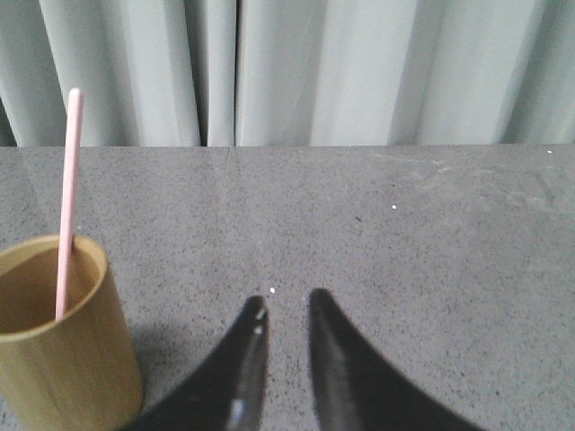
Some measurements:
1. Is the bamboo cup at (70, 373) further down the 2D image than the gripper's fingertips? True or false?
true
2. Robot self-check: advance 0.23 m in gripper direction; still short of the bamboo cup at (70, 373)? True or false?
false
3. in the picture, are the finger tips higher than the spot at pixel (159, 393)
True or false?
true
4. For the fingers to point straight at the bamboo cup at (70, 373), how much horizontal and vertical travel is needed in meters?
left 0.122 m and down 0.103 m
